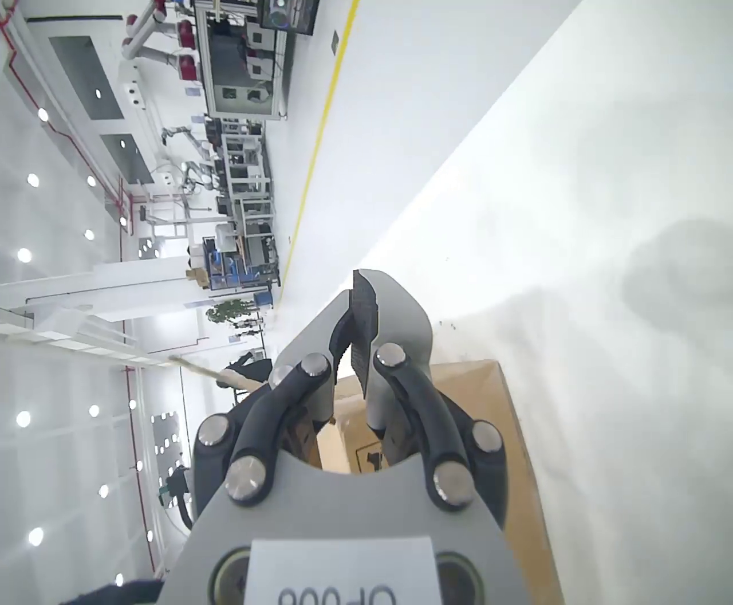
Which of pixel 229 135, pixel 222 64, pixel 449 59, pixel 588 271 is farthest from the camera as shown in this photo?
pixel 229 135

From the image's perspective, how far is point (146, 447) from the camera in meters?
6.675

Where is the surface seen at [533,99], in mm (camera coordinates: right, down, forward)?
(117, -130, 172)

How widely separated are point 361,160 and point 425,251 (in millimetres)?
1620

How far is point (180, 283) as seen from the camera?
606.3cm

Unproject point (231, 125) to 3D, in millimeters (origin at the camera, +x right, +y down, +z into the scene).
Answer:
(-2122, -2843, 4494)

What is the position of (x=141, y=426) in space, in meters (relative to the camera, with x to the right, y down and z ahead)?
(-5.547, 3.385, 6.785)

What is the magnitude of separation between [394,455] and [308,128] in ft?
9.686

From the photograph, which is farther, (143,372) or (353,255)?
(143,372)

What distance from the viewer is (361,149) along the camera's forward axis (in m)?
1.696

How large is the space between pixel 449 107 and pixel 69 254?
7.689 metres

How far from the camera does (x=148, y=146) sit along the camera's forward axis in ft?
20.433

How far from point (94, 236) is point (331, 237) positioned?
7243 mm

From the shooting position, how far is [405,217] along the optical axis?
1.097 ft

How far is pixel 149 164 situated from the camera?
6.577 m

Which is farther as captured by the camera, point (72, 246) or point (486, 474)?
point (72, 246)

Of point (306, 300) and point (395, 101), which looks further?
point (306, 300)

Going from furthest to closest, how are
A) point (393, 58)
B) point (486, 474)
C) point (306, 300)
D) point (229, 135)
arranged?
point (229, 135) → point (306, 300) → point (393, 58) → point (486, 474)

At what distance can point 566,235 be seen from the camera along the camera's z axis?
17.1 centimetres

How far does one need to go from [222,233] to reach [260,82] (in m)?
3.162

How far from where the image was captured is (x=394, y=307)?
103 mm

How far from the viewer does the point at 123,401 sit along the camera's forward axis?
6687 millimetres

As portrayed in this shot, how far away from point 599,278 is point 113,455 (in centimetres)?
871.9
